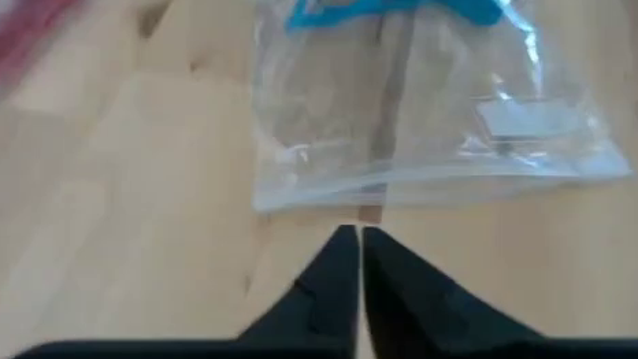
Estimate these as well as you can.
What's the depth of the point at (426, 181) in this frame in metres? ~0.19 m
For this image, determine the depth of the point at (326, 144). Use metres. ~0.20 m
The point at (541, 224) and the point at (326, 144): distance in metres? ~0.10 m
From the camera's point of view, which is nearer: the point at (56, 63) or the point at (2, 266)? the point at (2, 266)
Give the depth of the point at (166, 93) relative to the camera. Use metres. ~0.21 m
